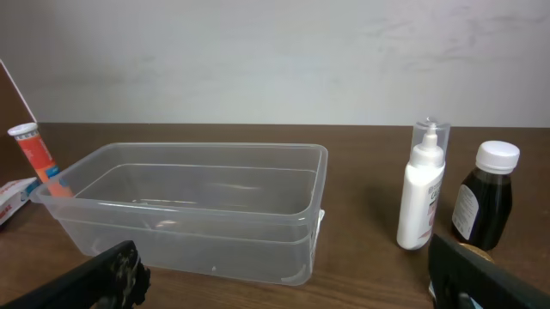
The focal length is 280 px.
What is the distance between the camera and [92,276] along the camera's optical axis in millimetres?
68

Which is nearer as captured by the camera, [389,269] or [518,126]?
[389,269]

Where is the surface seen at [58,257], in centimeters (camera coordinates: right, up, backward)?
(-27.3, -13.3, -35.3)

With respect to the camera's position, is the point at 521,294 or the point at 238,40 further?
the point at 238,40

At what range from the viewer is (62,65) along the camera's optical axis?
78.2 centimetres

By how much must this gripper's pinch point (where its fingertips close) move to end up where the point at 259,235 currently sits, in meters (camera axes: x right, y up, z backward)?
(-0.012, -0.037, -0.150)

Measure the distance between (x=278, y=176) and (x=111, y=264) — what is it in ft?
0.945

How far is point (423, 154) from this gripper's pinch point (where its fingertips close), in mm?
211

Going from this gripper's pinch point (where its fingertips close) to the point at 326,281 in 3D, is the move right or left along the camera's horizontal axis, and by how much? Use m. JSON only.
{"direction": "right", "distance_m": 0.054}

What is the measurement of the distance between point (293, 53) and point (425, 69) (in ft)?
0.850

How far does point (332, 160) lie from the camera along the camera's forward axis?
0.487 meters

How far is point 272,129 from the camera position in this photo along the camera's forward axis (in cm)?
64.2

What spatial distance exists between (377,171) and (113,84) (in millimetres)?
722

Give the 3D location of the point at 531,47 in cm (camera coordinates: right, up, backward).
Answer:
(43.4, 17.8, -46.4)

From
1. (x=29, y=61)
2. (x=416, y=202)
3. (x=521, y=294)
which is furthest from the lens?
(x=29, y=61)

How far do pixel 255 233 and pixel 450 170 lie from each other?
338 millimetres

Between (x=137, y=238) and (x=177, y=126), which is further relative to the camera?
(x=177, y=126)

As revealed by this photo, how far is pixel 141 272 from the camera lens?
0.286ft

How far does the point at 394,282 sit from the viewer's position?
270mm

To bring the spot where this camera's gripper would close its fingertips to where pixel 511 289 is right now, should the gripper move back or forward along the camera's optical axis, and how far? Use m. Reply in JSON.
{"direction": "back", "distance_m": 0.035}

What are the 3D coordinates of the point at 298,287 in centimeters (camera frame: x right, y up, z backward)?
(2.6, -13.4, -27.7)

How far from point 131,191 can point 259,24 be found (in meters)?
0.406

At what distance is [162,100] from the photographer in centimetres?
74.4

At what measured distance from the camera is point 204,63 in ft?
2.146

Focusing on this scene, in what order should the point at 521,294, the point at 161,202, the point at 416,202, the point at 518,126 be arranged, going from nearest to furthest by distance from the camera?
the point at 521,294 → the point at 416,202 → the point at 161,202 → the point at 518,126

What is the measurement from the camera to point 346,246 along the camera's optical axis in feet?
1.037

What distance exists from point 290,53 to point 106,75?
52.1 cm
